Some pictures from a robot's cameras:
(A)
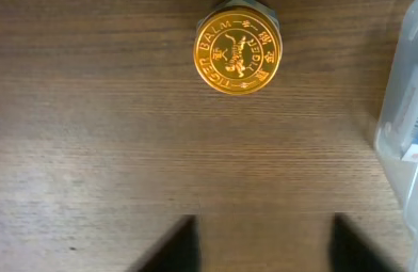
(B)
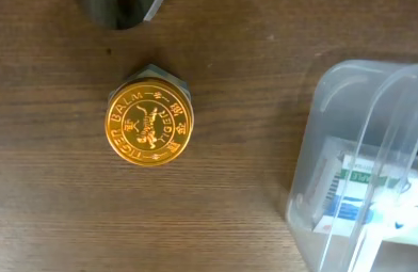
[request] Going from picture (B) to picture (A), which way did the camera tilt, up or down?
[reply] Down.
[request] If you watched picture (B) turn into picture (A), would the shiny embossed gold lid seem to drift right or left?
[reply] Right.
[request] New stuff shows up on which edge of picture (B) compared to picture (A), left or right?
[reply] Right.
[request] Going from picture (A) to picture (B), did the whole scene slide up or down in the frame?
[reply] Down.
